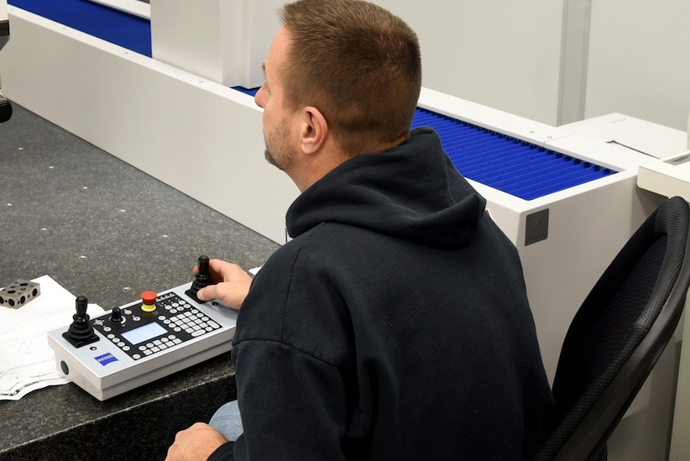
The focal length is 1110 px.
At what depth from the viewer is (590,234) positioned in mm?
1740

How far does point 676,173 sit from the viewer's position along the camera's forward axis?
5.74 feet

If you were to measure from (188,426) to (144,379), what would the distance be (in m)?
0.09

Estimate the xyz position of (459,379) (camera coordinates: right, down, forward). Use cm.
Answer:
(11, 14, 105)

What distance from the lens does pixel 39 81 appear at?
97.7 inches

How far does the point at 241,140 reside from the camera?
6.12 ft

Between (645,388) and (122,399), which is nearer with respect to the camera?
(122,399)

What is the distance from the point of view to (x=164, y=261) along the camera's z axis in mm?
1796

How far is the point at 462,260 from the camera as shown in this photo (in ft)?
3.60

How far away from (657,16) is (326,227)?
7.28ft

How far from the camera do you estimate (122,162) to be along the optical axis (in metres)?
2.22

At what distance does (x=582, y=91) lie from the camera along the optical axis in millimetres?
3313

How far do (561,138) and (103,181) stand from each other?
0.86m

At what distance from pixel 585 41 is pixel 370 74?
226 cm

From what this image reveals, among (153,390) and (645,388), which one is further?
(645,388)

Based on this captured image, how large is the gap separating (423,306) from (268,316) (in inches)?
5.7

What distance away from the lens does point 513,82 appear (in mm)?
3473

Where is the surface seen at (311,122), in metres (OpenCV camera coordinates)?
(-0.04, -0.11, 1.15)

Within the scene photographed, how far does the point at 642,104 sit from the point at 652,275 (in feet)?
7.13

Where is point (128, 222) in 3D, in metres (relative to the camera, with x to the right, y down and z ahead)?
(-0.38, -0.02, 1.94)
